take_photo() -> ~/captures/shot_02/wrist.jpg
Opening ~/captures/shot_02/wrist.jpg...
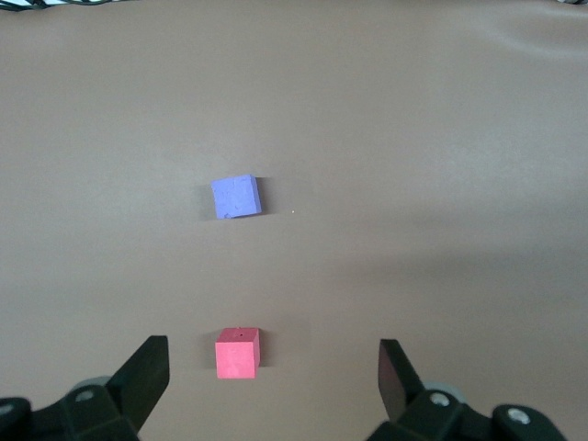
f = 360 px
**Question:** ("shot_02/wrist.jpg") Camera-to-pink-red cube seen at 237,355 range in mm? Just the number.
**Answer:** 549

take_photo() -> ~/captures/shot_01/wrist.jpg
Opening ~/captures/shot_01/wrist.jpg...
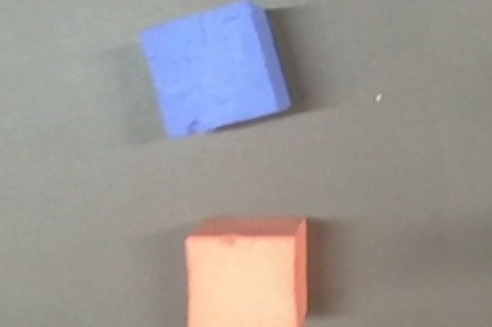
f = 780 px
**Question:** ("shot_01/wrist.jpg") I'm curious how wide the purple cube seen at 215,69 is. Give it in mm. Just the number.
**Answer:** 68

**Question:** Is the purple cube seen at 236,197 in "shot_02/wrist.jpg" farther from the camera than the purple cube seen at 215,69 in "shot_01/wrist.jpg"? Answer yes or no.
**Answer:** yes

